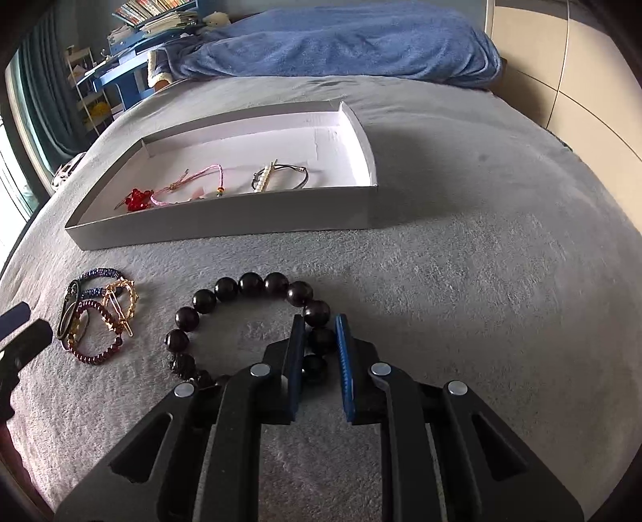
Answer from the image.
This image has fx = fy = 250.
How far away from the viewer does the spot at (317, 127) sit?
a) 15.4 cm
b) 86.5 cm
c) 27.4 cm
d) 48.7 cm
c)
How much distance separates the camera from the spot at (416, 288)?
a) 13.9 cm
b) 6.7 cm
a)
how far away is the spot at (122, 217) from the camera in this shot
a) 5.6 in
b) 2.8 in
a)
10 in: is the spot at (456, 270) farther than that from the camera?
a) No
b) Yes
a)
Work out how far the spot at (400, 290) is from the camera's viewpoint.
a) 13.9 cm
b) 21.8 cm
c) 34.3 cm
a)
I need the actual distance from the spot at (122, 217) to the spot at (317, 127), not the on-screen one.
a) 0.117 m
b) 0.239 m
b)
